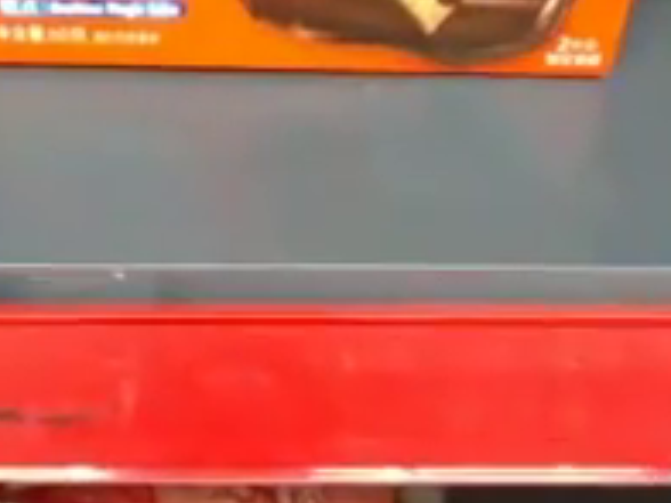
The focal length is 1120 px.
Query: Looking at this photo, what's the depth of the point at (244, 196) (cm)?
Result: approximately 26.2 cm
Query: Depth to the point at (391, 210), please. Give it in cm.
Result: approximately 26.2 cm
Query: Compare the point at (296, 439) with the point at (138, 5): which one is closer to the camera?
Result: the point at (296, 439)
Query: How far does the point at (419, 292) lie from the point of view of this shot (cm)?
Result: approximately 24.9 cm
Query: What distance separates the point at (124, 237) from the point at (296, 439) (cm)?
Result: approximately 5.9 cm
